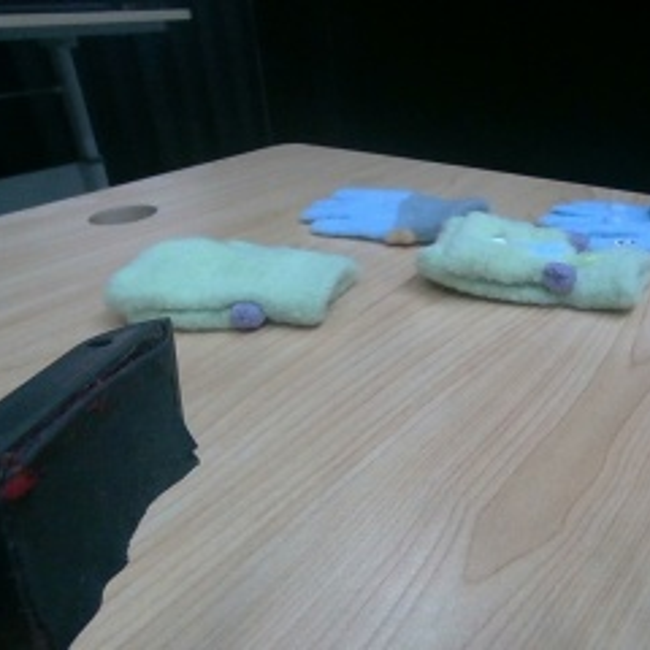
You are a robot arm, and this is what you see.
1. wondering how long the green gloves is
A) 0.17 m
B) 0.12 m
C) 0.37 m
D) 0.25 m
B
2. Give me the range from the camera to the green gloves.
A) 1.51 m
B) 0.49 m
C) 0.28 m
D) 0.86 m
C
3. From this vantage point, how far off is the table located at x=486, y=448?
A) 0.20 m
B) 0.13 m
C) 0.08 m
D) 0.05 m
A
